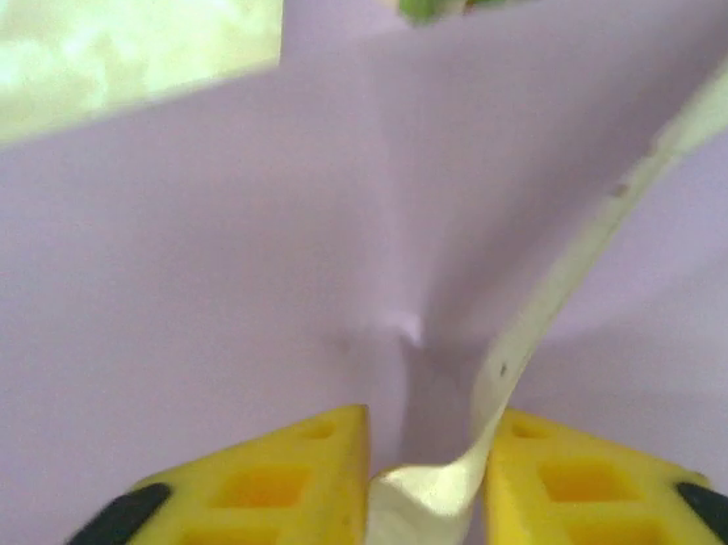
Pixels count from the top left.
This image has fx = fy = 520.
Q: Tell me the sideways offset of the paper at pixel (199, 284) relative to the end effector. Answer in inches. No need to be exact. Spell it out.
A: Left: three inches
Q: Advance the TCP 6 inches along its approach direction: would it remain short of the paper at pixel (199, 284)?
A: No
